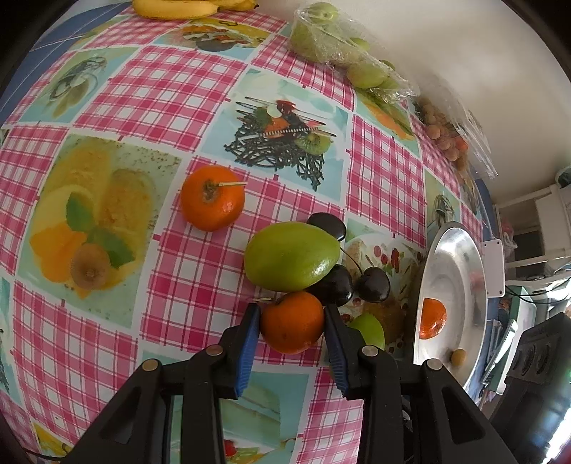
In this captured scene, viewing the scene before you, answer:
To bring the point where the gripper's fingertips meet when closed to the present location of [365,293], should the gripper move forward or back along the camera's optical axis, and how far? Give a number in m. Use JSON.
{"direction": "forward", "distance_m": 0.021}

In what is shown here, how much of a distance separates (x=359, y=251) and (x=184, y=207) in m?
0.133

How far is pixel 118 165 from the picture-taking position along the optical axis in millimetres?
105

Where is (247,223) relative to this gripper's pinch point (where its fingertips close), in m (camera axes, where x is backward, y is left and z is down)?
(-0.007, 0.027, -0.052)

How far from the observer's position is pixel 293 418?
12.6 centimetres

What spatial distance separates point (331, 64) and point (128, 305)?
306 millimetres

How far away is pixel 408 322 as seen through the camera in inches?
6.91

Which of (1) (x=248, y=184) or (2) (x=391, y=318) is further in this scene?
(2) (x=391, y=318)

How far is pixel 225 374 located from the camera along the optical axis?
6.8 centimetres

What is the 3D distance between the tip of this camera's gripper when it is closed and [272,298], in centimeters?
1.2

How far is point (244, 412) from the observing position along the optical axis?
115mm

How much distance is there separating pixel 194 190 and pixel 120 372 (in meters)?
0.118

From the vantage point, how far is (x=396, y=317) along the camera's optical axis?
0.590 ft

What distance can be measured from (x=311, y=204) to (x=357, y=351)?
11.0cm

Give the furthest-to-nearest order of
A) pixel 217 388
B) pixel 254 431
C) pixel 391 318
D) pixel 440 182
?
1. pixel 440 182
2. pixel 391 318
3. pixel 254 431
4. pixel 217 388

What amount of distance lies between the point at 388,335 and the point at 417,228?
0.120 meters

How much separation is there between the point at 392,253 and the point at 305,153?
118 mm

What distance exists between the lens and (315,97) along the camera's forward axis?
179 mm

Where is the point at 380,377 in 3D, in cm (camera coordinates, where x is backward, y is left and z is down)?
(-6.1, -3.1, 4.3)

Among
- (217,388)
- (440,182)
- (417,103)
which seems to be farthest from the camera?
(417,103)

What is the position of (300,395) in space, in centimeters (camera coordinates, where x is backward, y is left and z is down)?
(-13.3, -0.8, 10.3)

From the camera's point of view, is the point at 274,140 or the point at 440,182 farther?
the point at 440,182

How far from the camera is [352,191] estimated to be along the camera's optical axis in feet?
0.585

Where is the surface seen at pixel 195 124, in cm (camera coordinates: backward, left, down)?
(-13.1, 6.9, -9.3)

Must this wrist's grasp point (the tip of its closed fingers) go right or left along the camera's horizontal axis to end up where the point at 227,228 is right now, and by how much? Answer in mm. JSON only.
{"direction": "left", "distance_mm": 38}

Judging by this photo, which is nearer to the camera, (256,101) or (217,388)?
(217,388)

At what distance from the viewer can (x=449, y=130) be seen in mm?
286
